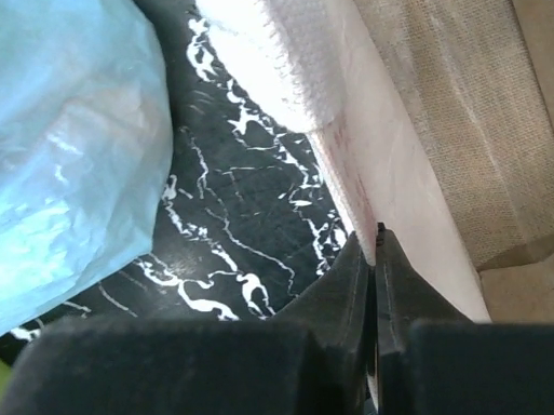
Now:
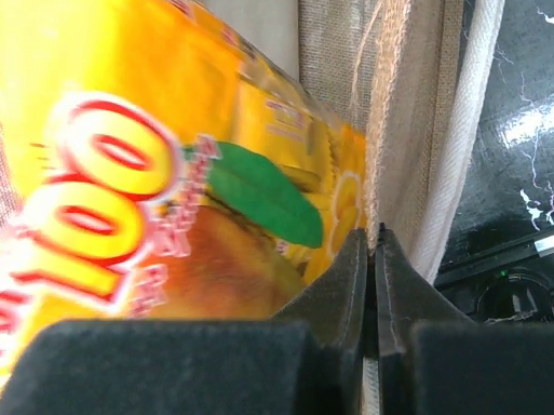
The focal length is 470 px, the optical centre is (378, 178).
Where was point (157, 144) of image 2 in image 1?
out of view
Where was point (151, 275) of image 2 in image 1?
out of view
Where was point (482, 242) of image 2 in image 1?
hidden
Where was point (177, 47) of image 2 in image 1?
hidden
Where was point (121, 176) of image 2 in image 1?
out of view
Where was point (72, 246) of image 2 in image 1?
out of view
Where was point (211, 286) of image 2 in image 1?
out of view
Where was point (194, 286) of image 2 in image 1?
out of view
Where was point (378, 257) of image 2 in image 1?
on the gripper
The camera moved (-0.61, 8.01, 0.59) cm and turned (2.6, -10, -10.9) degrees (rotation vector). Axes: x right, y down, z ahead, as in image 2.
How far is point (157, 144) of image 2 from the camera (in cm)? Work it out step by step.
In image 1: out of view, so can't triangulate
Depth by eye ≈ 11.8 cm
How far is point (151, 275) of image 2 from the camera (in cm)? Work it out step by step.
In image 1: out of view, so can't triangulate
Depth by eye ≈ 12.1 cm
